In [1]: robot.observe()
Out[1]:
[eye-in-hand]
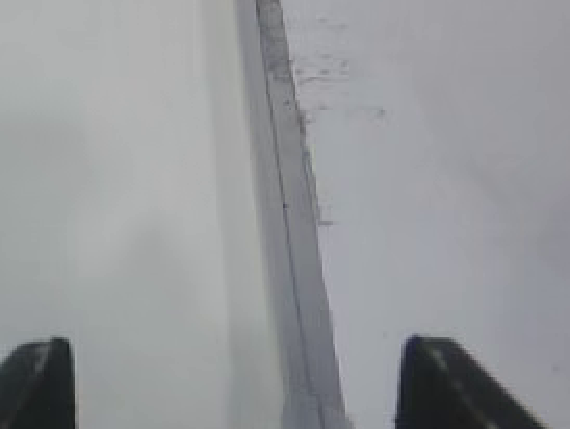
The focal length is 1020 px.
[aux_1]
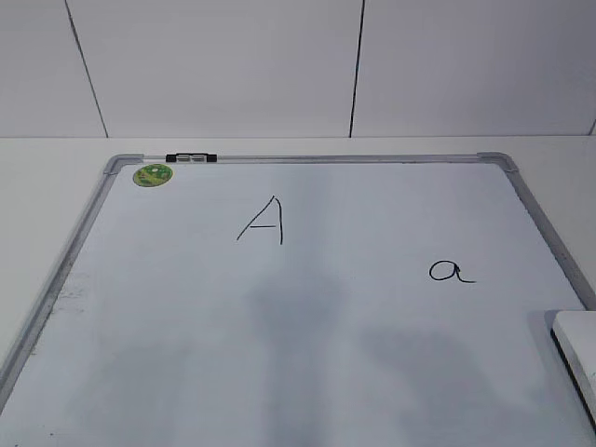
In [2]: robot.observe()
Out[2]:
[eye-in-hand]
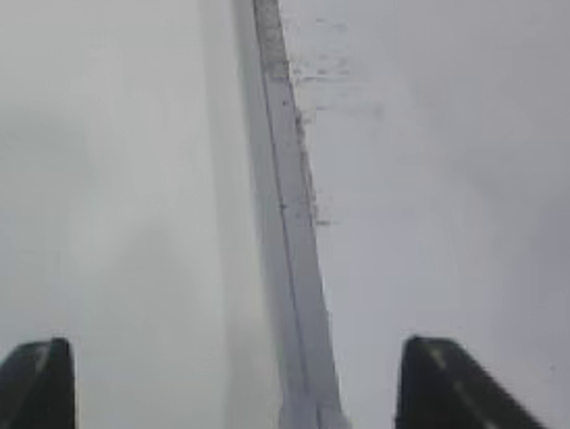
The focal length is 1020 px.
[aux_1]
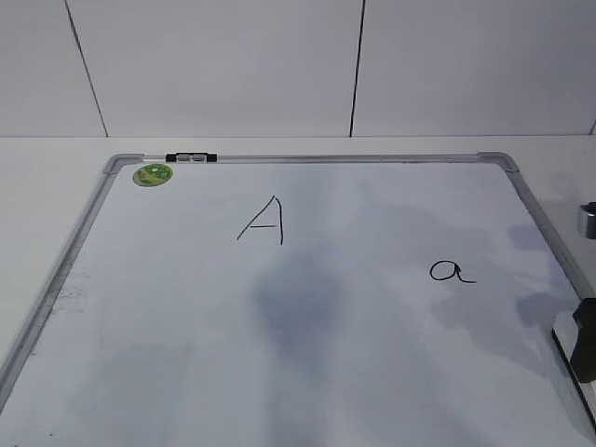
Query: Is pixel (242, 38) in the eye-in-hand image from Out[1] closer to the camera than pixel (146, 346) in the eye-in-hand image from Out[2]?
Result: nope
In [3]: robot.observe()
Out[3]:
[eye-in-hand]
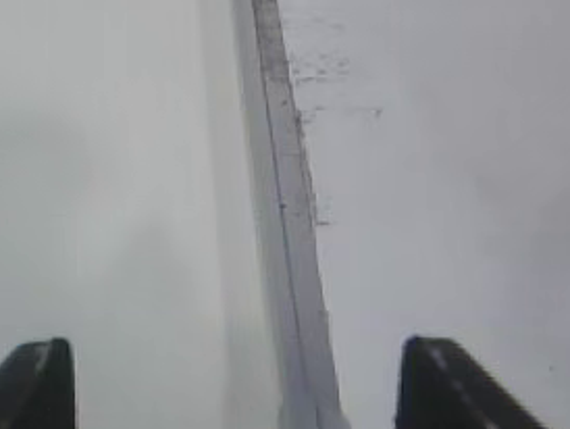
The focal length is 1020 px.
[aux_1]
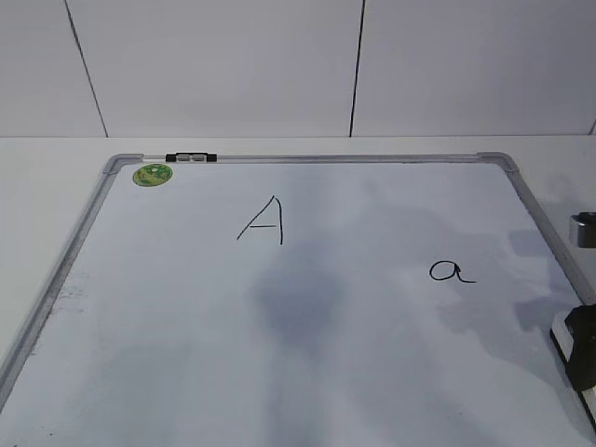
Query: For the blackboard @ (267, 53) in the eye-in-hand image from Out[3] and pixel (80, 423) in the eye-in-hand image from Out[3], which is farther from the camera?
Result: blackboard @ (267, 53) in the eye-in-hand image from Out[3]
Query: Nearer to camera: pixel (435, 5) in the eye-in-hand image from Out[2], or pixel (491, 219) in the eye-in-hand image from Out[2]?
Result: pixel (491, 219) in the eye-in-hand image from Out[2]
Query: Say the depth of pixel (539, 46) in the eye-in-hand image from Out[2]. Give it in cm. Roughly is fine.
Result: 42
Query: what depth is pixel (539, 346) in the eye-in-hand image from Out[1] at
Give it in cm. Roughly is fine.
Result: 34
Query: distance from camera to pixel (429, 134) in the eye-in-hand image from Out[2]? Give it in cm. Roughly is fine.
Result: 39
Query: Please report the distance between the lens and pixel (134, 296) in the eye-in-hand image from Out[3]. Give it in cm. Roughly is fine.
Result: 35
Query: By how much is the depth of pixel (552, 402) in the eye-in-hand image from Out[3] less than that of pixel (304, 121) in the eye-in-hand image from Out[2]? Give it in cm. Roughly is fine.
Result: 6
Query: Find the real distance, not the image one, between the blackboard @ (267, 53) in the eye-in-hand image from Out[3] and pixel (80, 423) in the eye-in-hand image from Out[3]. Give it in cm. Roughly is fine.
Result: 16
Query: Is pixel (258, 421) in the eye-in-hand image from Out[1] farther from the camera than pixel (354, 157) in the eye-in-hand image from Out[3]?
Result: nope
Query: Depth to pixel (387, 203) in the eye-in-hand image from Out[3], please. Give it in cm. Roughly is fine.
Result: 37
